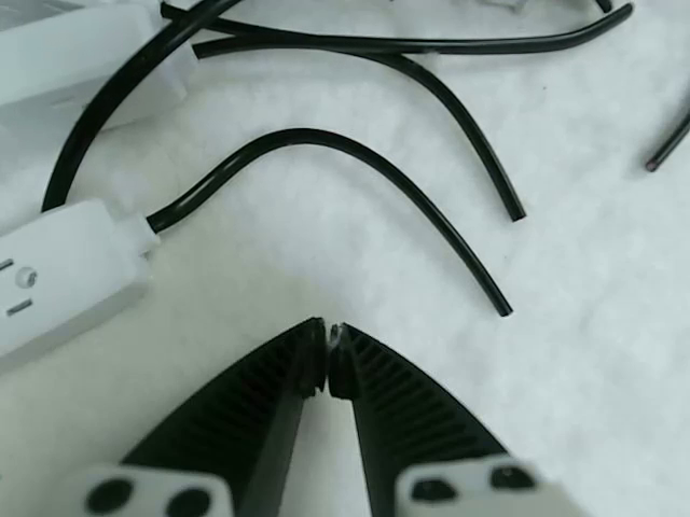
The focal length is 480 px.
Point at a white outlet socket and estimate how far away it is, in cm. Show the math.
Pixel: (59, 275)
Edge pixels: (33, 221), (91, 326)
Size in pixels = sqrt((91 - 33)**2 + (326 - 221)**2) = 120 px
Real size ~ 3.2 cm
Distance from the camera = focal length * real size / size in pixels = 480 * 3.2 / 120 = 12.8 cm
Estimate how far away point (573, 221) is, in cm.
13.7
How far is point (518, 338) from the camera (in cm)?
13.5
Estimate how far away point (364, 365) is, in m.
0.112
